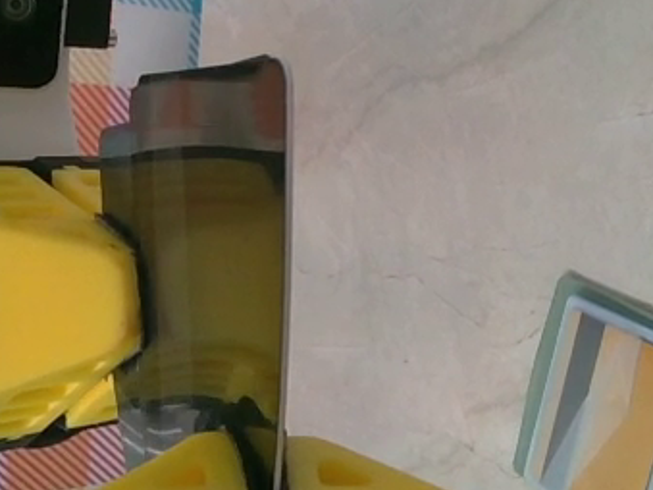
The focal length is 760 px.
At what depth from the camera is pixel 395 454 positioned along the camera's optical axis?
1.588 feet

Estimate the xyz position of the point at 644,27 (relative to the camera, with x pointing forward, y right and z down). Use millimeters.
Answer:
(331, 136, -93)

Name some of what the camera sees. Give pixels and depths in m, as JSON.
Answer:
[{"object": "holder", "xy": [546, 382], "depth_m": 0.381}]

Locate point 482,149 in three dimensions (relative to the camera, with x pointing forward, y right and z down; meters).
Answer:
(0.414, 0.083, -0.052)

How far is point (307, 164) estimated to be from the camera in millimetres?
569

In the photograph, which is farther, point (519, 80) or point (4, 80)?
point (519, 80)

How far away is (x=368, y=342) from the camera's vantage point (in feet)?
1.66

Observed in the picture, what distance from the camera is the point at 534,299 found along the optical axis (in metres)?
0.39

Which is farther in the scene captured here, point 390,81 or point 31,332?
point 390,81

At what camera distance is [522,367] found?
0.39 metres

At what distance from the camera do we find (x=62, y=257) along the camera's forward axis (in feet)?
0.39

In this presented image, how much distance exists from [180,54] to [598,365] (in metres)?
0.59

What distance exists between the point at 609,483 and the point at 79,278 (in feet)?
0.96

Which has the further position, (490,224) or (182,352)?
(490,224)

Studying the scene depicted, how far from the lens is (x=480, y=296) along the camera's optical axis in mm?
418

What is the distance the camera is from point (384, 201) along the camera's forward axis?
489mm

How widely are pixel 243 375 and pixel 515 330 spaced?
32.3 centimetres

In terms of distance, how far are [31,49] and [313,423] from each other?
43.2 cm
